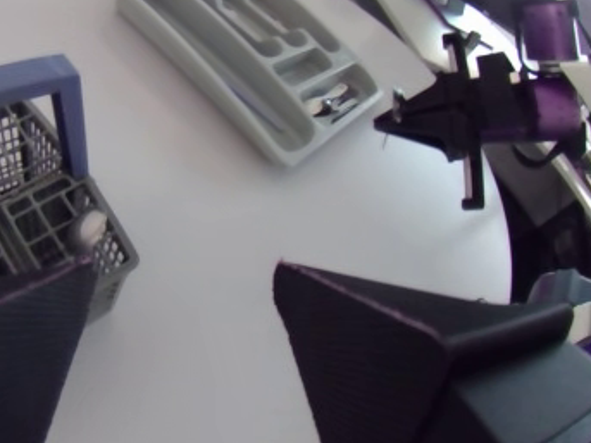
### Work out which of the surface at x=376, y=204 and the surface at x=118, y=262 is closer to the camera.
That would be the surface at x=118, y=262.

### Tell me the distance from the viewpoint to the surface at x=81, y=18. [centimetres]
It's roughly 41.4 cm from the lens.

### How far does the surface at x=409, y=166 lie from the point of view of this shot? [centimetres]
Looks like 58.3 cm.

